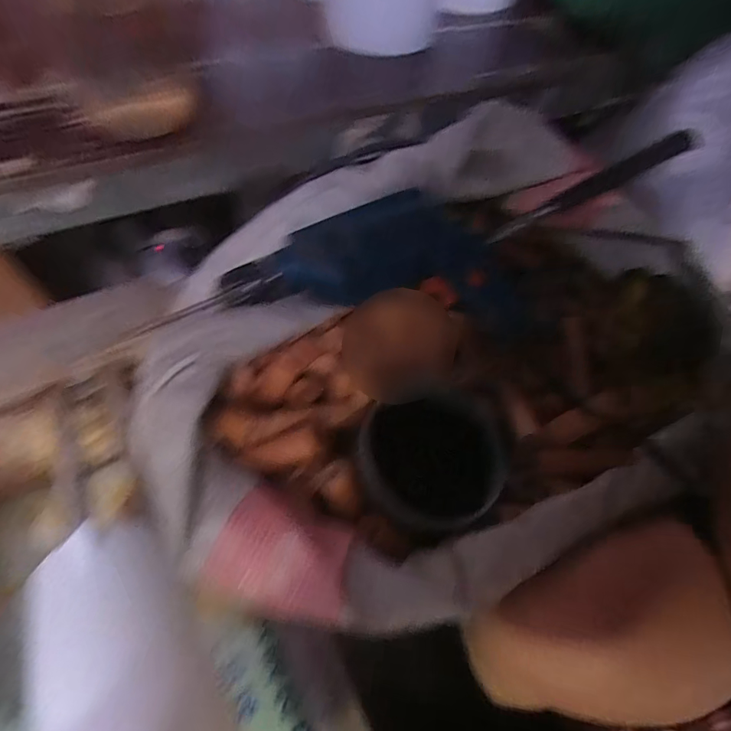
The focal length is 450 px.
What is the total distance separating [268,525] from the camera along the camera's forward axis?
279mm

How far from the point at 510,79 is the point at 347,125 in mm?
236

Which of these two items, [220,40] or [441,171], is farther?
[220,40]

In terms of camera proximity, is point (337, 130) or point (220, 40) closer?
point (337, 130)

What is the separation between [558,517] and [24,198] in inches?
18.65

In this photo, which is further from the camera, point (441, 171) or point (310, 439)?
point (441, 171)

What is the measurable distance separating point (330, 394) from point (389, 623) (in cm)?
17.7

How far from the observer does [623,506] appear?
12.58 inches

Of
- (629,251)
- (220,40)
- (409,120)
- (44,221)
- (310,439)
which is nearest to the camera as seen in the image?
(310,439)

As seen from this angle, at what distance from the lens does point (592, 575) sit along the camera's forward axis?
11.54 inches

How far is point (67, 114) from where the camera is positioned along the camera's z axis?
0.37 metres

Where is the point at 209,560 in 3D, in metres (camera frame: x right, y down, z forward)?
(-0.093, 0.116, 0.268)

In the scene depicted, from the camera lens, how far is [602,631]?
0.27 meters

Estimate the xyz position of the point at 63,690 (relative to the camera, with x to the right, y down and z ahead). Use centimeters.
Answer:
(-19.8, 21.3, 29.8)

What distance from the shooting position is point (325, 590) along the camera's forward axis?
0.27 metres

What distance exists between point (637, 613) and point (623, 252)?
32.0cm

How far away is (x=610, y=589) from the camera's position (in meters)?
0.29

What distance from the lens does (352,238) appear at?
40.7 centimetres

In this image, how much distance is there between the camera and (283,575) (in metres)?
0.27

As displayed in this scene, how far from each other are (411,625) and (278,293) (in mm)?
275

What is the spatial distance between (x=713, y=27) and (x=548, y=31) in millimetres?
241

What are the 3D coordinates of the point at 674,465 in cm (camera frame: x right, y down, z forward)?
(24.3, 7.9, 35.2)

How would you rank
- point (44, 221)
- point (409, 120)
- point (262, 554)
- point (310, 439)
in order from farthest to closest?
point (409, 120) > point (44, 221) > point (310, 439) > point (262, 554)
